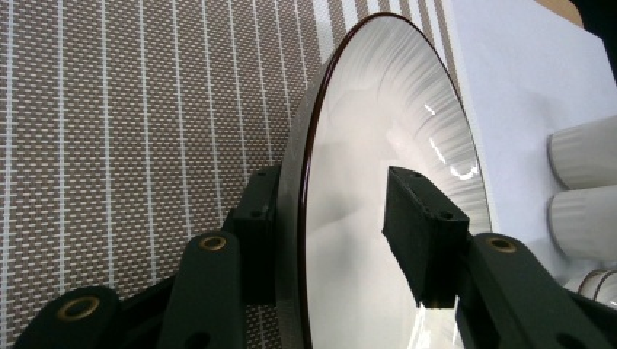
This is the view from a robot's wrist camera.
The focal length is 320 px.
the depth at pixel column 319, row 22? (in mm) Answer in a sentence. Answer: Along the camera's viewing axis, pixel column 319, row 22 is 178 mm out.
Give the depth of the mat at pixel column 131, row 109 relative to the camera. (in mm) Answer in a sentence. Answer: The camera is separated from the mat at pixel column 131, row 109 by 117 mm.
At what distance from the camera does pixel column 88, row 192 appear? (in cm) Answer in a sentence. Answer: From the lens, pixel column 88, row 192 is about 10 cm away.
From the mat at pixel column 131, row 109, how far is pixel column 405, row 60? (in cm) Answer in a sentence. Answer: The estimated distance from pixel column 405, row 60 to the mat at pixel column 131, row 109 is 12 cm.
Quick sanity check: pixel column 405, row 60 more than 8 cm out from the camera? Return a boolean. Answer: True
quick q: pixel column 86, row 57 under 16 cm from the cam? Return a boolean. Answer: True
